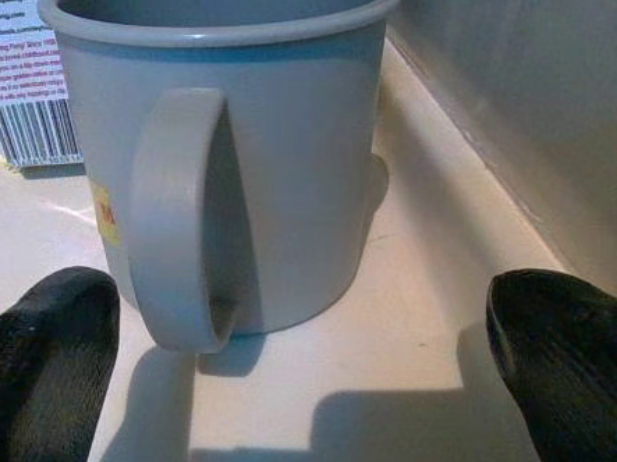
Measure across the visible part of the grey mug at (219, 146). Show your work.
Actual size ≈ 7.2 cm
Endpoints: (90, 182), (377, 103)
Size in the image = sqrt((377 - 90)^2 + (182 - 103)^2) = 298 px
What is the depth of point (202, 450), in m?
0.12
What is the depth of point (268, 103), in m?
0.11
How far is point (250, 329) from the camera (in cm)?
14.2
